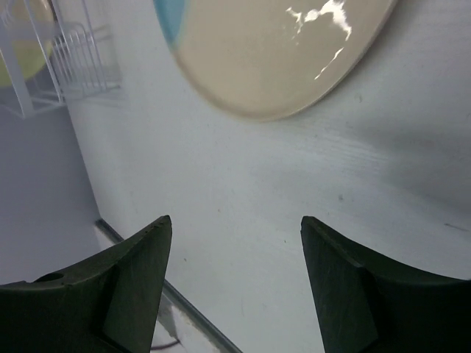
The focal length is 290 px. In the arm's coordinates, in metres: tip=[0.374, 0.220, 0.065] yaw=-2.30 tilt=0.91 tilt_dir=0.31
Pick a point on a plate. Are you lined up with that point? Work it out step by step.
Plate: pixel (262, 59)
Where the gripper would land if lowered straight down: (319, 180)
Gap right in the picture ≈ -0.052 m
Gap up in the picture ≈ 0.074 m
Picture right, in the arm's axes = (cos(yaw), sin(yaw)) = (cos(-2.30), sin(-2.30)) = (-0.666, -0.746)
Picture up, in the arm's axes = (-sin(yaw), cos(yaw)) = (0.746, -0.666)
Move = gap right · picture right + gap up · picture up = -0.052 · (-0.666, -0.746) + 0.074 · (0.746, -0.666) = (0.090, -0.010) m
New position = tip + move = (0.374, 0.220) + (0.090, -0.010) = (0.464, 0.210) m
Length of the move = √(0.090² + (-0.010)²) = 0.091 m
Lined up (within 0.02 m)? 0.091 ≥ 0.02, so no
